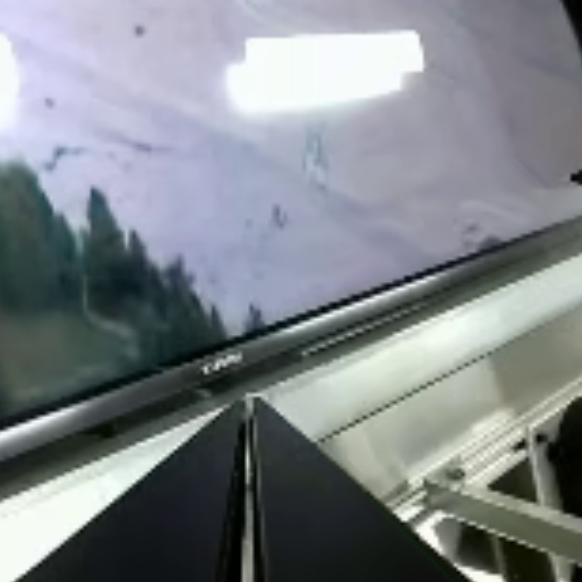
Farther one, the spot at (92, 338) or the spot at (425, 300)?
the spot at (425, 300)
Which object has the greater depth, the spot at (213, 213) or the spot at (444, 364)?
the spot at (444, 364)
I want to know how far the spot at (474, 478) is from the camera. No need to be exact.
58 centimeters
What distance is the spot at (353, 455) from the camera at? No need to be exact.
53 centimeters
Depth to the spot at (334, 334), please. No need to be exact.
53 centimeters
